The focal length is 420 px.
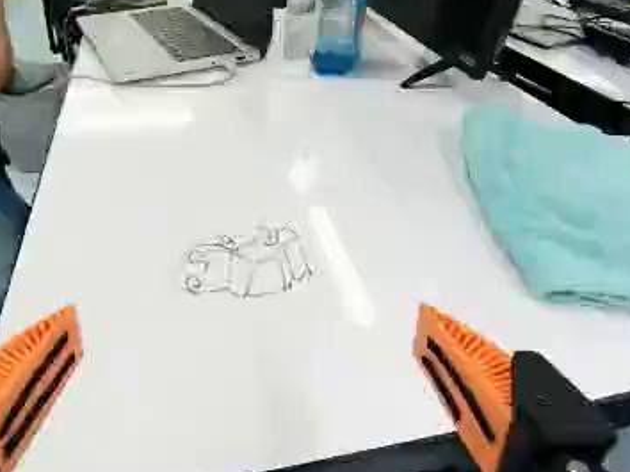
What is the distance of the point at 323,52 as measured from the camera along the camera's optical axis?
1.938 feet

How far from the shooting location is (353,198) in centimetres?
39.4

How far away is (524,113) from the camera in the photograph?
566 millimetres

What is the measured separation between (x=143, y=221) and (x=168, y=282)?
73 millimetres

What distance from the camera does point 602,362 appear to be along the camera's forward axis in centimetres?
29.3

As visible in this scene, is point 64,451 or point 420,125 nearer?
point 64,451

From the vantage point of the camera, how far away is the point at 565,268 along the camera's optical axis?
339mm

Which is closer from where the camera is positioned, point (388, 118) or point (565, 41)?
point (388, 118)

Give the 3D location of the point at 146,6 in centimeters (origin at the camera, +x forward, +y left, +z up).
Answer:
(78.7, 33.2, 45.9)

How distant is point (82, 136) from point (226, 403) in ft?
1.130

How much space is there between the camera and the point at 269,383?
9.68 inches

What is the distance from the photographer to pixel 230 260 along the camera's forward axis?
0.315 meters

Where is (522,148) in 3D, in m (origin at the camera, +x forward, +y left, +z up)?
(0.452, -0.198, 0.086)

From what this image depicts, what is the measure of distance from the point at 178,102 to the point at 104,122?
3.83 inches

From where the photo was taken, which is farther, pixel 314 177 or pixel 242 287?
pixel 314 177

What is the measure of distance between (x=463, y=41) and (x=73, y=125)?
18.54 inches

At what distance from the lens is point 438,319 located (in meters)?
0.171
